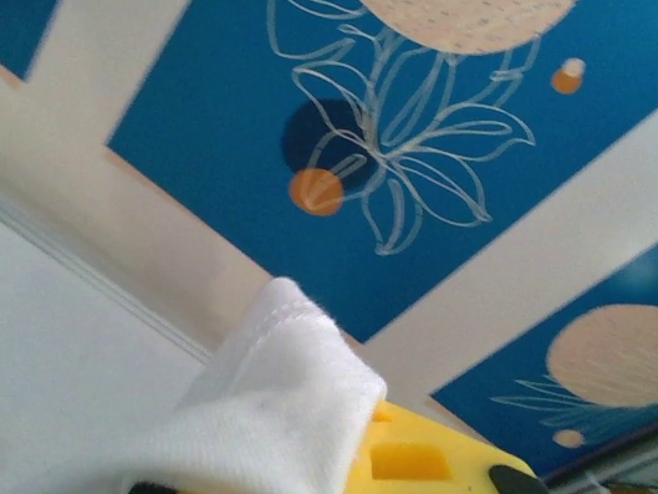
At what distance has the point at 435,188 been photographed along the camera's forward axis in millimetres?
539

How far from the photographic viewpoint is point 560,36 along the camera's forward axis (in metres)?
0.445

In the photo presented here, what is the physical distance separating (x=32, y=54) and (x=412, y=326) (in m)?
0.554

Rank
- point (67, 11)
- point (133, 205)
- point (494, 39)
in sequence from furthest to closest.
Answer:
point (133, 205), point (67, 11), point (494, 39)

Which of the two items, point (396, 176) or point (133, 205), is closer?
point (396, 176)

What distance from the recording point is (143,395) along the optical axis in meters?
0.554

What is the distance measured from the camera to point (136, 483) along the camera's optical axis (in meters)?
0.062

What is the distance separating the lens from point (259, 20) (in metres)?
0.482

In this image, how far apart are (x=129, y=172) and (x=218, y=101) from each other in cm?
15.3

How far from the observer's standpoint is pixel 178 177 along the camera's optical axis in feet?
1.925

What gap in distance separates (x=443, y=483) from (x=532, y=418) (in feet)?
2.325

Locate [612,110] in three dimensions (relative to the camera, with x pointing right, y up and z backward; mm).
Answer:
(276, 133, -469)

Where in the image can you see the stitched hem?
[284,299]

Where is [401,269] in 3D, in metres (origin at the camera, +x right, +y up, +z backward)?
(0.088, -0.027, -0.598)

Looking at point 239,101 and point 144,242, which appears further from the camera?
point 144,242

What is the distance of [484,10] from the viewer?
1.459 ft

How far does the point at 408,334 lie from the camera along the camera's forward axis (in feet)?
2.116

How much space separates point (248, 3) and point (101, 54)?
0.180 m
